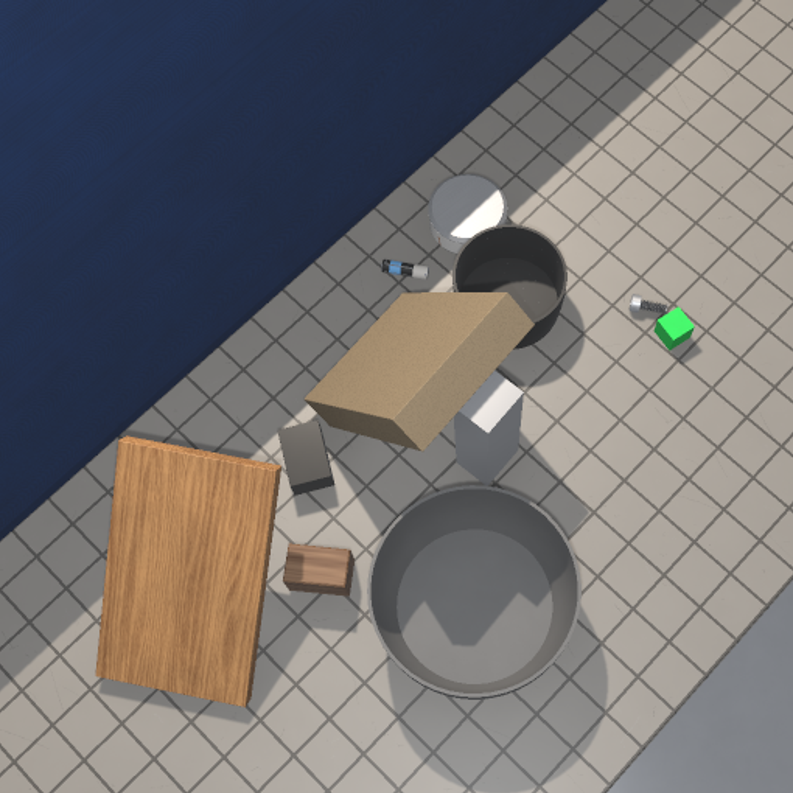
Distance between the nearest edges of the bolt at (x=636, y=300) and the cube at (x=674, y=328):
6 mm
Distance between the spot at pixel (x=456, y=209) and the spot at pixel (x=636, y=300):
216 mm
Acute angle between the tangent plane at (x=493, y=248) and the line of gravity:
4 deg
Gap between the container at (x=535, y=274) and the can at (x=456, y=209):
6 mm
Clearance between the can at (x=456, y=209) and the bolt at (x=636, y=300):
156 mm
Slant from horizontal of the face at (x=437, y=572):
0 deg
